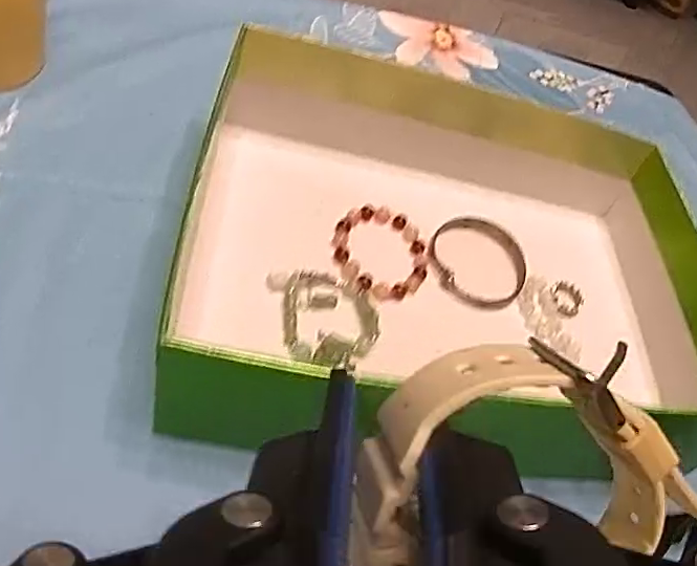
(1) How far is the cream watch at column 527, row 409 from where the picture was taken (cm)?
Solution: About 23.3 cm.
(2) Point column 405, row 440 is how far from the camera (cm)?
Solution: About 10.7 cm.
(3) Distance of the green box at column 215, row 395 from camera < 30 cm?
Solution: Yep.
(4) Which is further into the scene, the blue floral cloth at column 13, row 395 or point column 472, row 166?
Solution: Point column 472, row 166.
